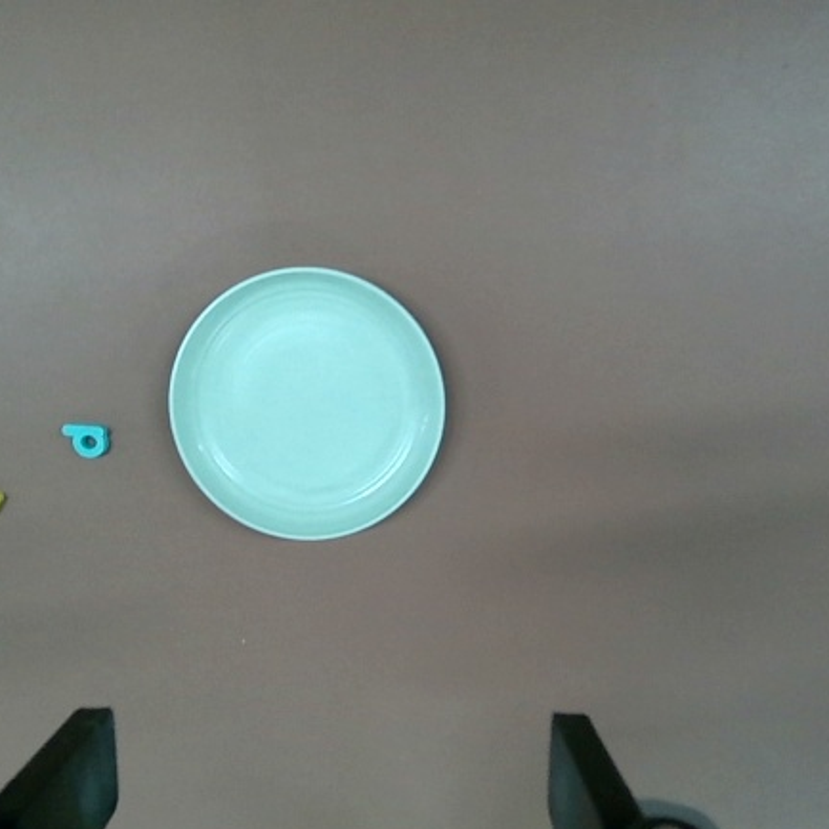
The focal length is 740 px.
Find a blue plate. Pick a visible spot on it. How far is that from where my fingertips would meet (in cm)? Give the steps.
Where the fingertips would meet: pixel (340, 730), depth ~ 16.4 cm
Blue plate: pixel (304, 400), depth ~ 55.6 cm
Ahead = object depth - fingertip depth = 55.6 - 16.4 = 39.2 cm
Right of the fingertips ~ -5.2 cm
Down from the fingertips ~ -10.6 cm
Distance = sqrt(ahead**2 + right**2 + down**2) = sqrt(39.2**2 + (-5.2)**2 + (-10.6)**2) = 40.9 cm
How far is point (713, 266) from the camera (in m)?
0.545
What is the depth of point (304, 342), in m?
0.546
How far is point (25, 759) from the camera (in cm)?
62.3
